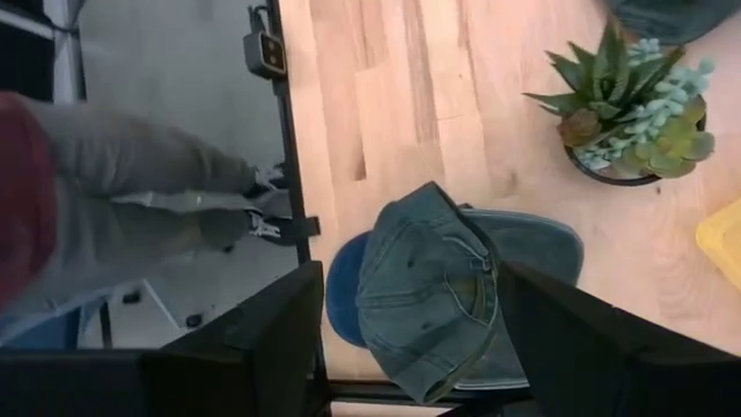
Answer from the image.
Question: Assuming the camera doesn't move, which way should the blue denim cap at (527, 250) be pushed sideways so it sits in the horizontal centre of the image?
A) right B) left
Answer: B) left

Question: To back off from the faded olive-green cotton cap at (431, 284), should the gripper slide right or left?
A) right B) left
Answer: B) left

